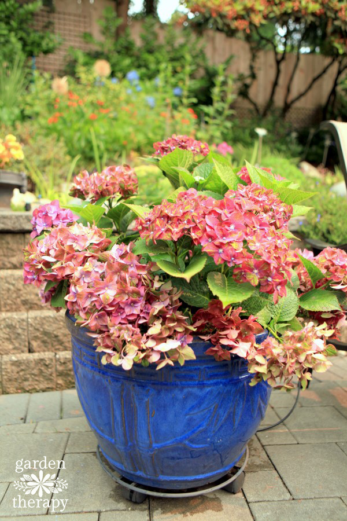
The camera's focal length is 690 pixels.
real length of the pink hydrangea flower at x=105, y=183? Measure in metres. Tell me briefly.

Around 0.15 meters, longest side.

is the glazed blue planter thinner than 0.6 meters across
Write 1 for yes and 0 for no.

1

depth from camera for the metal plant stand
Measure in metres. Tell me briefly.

1.43 meters, roughly.

